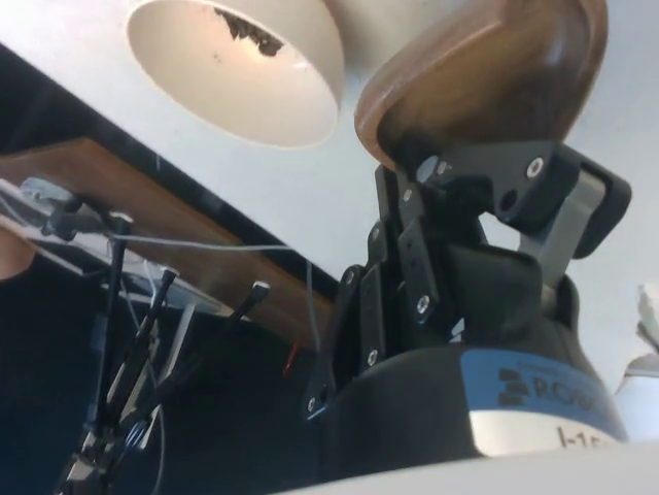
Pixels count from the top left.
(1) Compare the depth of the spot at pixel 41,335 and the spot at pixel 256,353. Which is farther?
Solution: I think the spot at pixel 41,335.
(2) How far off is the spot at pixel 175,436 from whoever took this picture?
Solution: Approximately 161.5 centimetres.
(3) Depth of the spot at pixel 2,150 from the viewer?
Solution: Its depth is about 99.7 centimetres.
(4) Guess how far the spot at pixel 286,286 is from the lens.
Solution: It's about 104.8 centimetres away.
